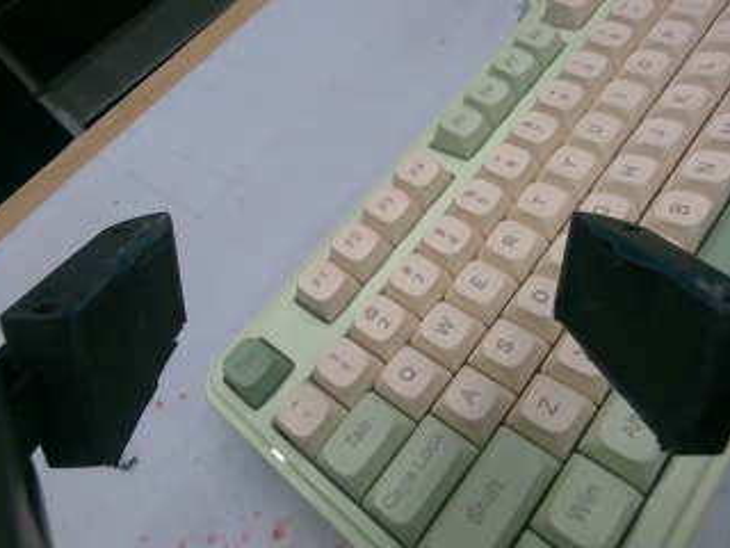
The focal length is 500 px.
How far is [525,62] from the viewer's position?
0.206 m

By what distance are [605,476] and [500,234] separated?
0.079 metres

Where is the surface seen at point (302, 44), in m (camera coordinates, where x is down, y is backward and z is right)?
(-0.168, -0.359, -0.046)

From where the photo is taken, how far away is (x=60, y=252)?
0.307 m

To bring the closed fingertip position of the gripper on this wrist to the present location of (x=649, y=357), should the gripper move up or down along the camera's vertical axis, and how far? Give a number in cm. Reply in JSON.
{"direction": "down", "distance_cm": 1.8}

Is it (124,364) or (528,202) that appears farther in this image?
(528,202)

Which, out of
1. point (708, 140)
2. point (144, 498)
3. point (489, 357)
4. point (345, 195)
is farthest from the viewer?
point (345, 195)

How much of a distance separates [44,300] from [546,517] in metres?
0.118

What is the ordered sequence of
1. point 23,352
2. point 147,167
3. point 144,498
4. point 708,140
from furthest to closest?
point 147,167 > point 144,498 > point 708,140 > point 23,352

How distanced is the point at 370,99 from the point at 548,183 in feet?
0.490

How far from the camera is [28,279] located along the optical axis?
0.990 feet

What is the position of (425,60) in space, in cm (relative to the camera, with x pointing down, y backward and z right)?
(-12.8, -29.8, 3.6)

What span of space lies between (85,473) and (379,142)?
0.210 metres

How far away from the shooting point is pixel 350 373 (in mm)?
154

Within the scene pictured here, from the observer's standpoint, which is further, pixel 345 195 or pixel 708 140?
pixel 345 195

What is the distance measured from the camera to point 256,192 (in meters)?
0.278

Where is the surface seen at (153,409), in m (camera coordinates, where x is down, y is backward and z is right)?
(0.059, -0.212, -0.092)

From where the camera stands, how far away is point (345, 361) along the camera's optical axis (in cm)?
15.6

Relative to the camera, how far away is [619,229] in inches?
3.60

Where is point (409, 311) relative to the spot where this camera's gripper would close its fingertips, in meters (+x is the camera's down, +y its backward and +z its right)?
(0.017, -0.056, 0.014)

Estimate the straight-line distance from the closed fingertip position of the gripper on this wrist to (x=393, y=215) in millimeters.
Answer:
76

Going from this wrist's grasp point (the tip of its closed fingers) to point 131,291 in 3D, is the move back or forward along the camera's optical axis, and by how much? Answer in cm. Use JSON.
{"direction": "back", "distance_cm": 2.8}

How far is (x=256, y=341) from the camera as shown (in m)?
0.166

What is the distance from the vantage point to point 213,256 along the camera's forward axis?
25.8 cm

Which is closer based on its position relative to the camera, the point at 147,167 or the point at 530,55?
the point at 530,55

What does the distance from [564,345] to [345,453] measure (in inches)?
2.72

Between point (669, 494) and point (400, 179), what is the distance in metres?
0.127
